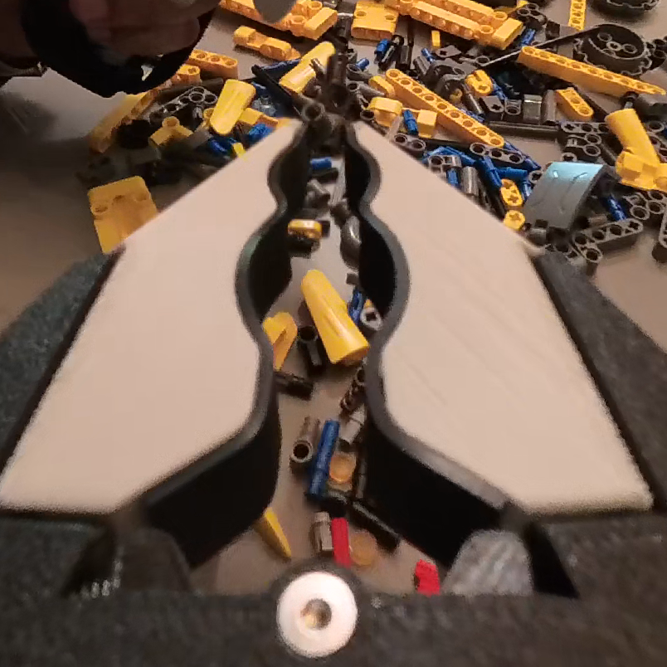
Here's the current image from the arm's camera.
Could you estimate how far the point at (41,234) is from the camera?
~261 mm

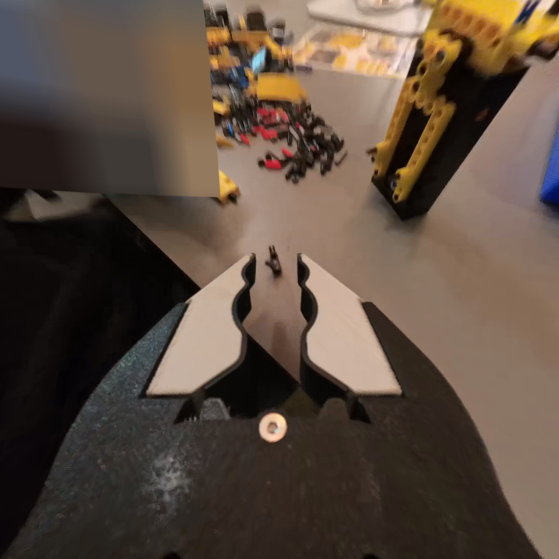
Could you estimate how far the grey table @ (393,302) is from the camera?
~173 mm

